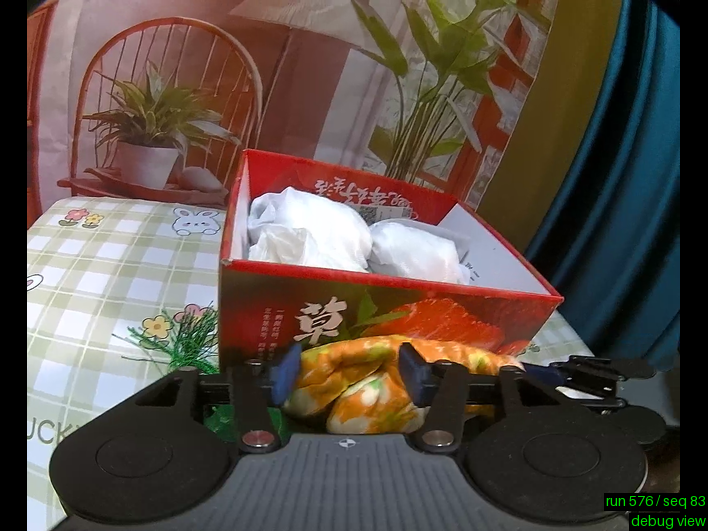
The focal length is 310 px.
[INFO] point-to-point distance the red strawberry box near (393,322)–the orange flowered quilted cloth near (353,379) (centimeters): 5.3
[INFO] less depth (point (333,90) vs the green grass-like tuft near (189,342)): green grass-like tuft near (189,342)
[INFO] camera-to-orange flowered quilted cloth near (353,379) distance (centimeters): 15.8
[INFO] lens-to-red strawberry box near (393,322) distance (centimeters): 19.6
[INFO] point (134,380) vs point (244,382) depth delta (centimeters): 10.1
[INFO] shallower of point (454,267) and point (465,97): point (454,267)
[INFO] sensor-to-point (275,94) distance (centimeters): 44.9
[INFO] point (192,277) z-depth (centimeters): 30.4
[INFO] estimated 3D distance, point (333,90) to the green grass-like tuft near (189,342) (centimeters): 45.6
